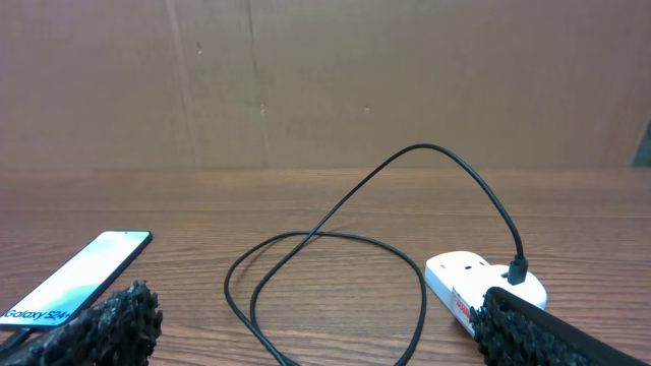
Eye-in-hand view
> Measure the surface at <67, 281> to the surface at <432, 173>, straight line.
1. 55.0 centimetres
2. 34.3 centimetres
1
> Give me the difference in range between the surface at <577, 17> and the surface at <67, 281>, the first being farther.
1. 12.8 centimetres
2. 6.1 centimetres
1
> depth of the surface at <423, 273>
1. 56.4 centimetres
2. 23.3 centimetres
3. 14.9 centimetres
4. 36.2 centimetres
4
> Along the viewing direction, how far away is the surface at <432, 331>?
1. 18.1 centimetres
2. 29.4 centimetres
2
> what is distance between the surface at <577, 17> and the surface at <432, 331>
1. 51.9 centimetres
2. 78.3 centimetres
1
